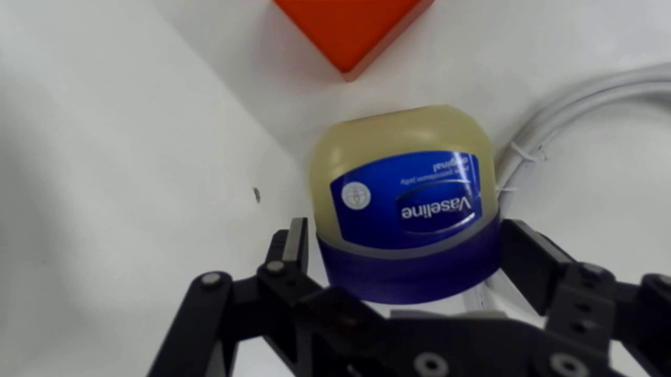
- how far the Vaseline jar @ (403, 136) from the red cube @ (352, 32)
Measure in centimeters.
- 3.9 cm
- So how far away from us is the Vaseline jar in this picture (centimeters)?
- 12.6 cm
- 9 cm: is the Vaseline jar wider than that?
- nope
